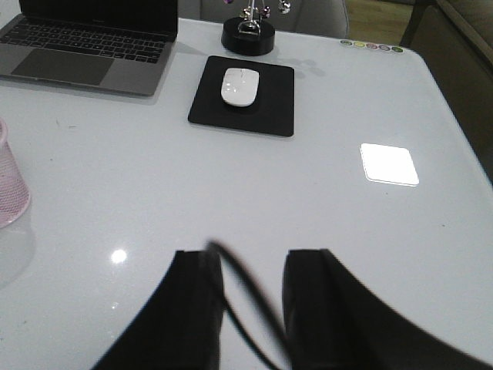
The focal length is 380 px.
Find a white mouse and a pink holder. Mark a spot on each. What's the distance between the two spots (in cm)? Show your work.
White mouse: at (240, 81), depth ≈ 62.5 cm
Pink holder: at (14, 192), depth ≈ 41.0 cm
Gap in the image plane ≈ 29.6 cm
Depth gap = 62.5 - 41.0 = 21.5 cm
Distance = √(gap in the image plane² + depth gap²) = √(29.6² + 21.5²) = 36.6 cm
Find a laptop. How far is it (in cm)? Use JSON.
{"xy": [110, 45], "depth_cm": 68.2}
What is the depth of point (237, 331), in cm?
36.3
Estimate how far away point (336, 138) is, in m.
0.585
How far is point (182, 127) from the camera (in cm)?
56.4
